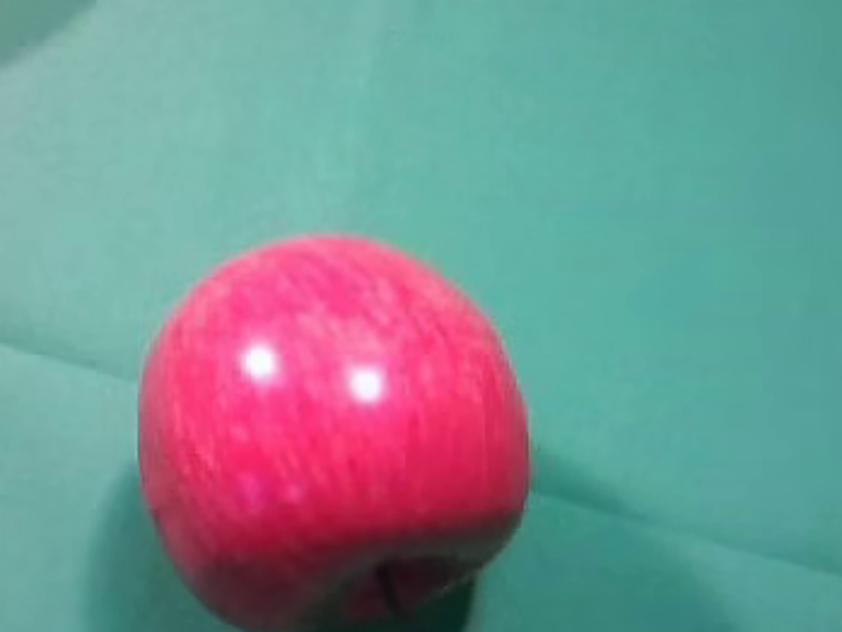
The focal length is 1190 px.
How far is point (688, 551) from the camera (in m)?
0.278
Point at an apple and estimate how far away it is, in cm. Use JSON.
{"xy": [334, 420], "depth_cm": 20.5}
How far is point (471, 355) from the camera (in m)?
0.220
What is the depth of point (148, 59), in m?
0.325
